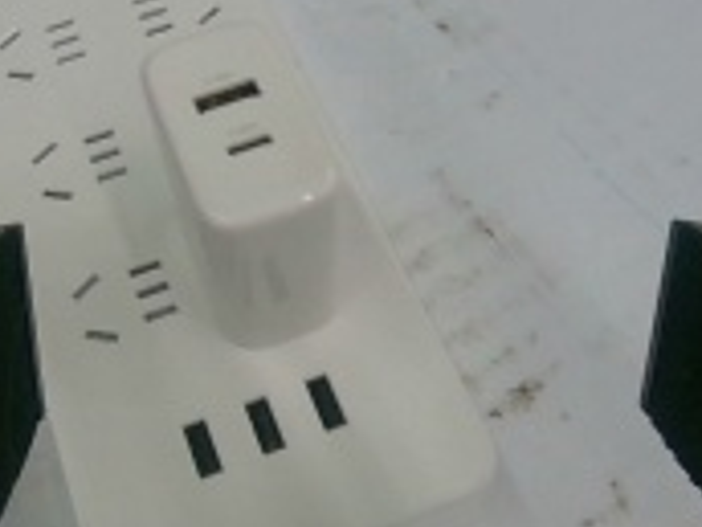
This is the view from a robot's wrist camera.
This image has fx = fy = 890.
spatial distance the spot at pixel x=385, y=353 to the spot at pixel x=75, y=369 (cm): 6.8
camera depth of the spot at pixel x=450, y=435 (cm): 18.4
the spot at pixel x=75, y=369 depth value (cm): 19.0
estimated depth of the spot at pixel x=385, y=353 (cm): 19.3
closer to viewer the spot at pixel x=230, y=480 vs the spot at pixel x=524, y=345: spot at pixel x=230, y=480
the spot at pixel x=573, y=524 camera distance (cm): 20.6
